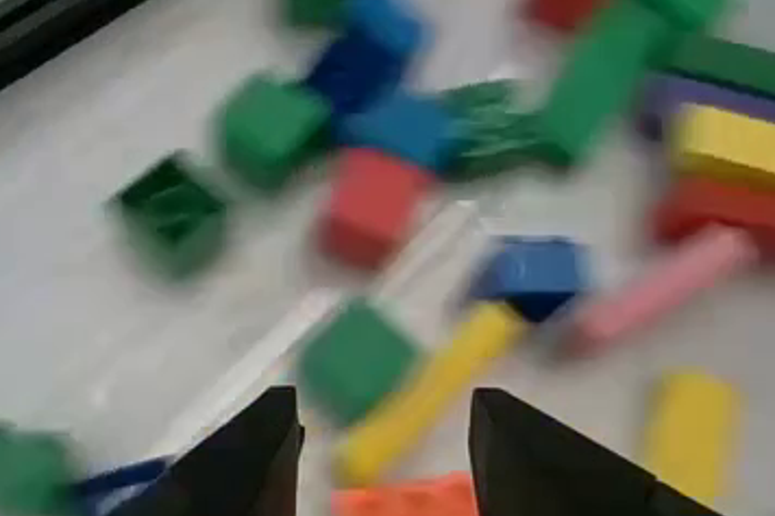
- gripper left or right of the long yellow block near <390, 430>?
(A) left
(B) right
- A
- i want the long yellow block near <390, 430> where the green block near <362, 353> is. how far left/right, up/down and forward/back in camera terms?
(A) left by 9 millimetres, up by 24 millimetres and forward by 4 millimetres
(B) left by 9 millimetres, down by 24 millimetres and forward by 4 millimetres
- A
